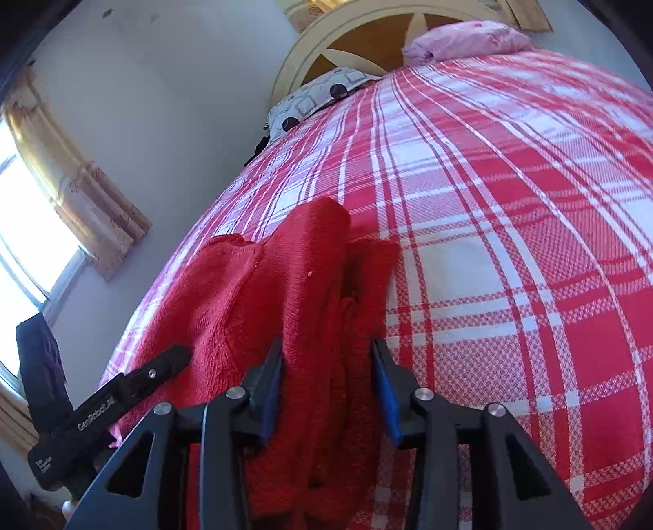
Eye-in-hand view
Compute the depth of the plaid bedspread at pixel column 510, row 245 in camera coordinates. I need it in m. 0.110
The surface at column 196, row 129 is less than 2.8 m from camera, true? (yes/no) Yes
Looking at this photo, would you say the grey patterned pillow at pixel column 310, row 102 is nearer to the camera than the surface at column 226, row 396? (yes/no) No
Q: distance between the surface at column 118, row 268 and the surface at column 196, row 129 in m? 1.200
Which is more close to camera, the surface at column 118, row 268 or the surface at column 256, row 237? surface at column 256, row 237
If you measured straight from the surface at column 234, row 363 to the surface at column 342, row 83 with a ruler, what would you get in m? 1.191
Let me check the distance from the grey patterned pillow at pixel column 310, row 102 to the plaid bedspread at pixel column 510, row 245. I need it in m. 1.124
